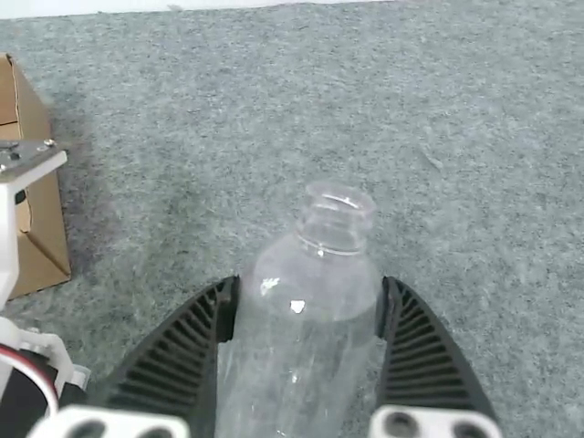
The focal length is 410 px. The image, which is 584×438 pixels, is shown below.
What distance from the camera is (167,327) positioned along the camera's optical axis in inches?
4.03

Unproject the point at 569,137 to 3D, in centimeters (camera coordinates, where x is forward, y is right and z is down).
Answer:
(28.6, 19.4, -5.6)

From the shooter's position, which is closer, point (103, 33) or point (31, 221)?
point (31, 221)

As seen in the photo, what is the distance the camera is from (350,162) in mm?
274

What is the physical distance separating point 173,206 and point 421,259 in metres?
0.154

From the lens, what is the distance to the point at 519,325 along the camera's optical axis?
21.9cm

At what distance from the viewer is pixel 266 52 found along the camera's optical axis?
1.093 feet

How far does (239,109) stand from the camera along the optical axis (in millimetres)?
303

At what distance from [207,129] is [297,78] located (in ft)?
0.266

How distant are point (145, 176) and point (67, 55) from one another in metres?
0.151

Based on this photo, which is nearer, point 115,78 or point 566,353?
point 566,353

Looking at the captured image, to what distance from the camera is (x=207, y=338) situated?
10.4 cm

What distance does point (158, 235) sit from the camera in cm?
25.2

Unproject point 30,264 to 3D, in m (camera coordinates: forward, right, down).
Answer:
(0.214, -0.133, 0.023)

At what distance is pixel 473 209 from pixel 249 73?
19.1 cm

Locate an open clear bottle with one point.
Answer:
[315, 274]

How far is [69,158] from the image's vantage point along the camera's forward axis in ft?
0.932
